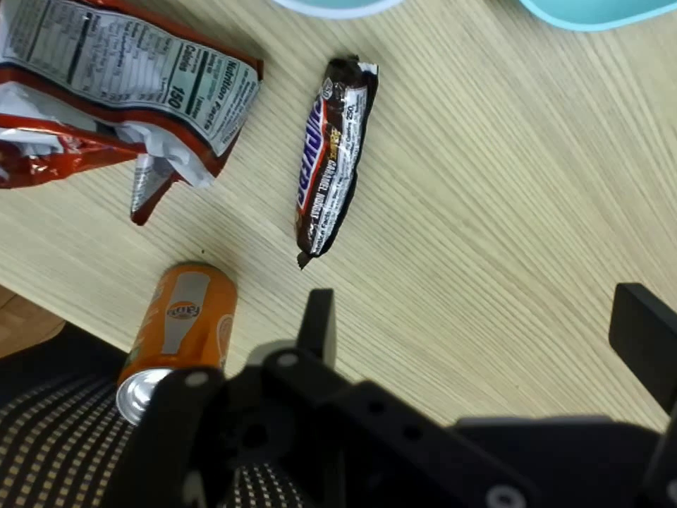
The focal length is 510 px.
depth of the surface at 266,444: 105 millimeters.
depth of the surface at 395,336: 427 millimeters.
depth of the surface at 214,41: 286 millimeters.
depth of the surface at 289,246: 375 millimeters.
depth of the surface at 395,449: 79 millimeters.
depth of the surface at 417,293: 403 millimeters.
